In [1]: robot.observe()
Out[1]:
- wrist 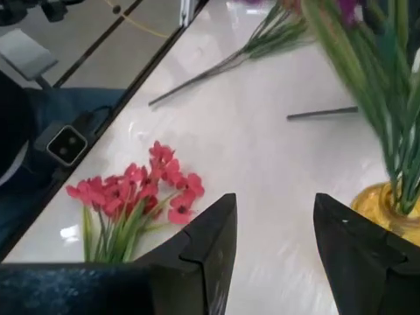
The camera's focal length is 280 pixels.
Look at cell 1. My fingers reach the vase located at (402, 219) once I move 82 mm to the right, 38 mm down and 51 mm forward.
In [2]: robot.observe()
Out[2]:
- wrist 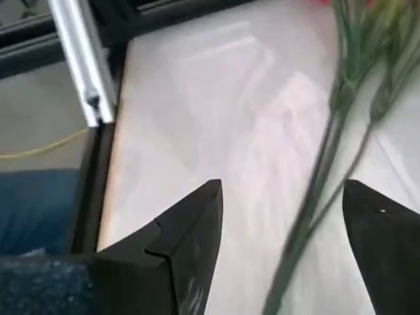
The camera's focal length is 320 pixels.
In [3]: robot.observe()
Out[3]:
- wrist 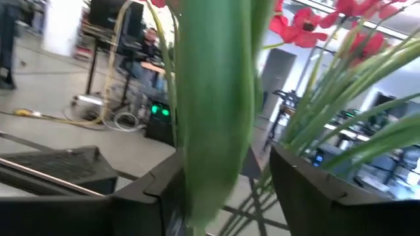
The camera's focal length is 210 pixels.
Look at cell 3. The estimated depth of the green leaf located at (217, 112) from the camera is 78 mm.
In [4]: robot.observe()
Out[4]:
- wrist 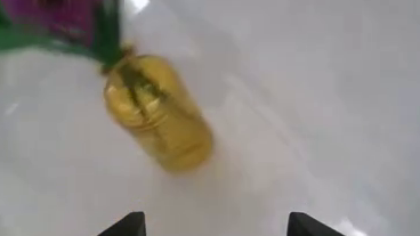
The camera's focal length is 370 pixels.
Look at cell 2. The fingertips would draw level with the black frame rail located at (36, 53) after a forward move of 221 mm.
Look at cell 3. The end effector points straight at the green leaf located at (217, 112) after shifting 9 mm to the left and 31 mm up.
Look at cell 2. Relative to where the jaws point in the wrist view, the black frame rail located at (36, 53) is 28 mm up.
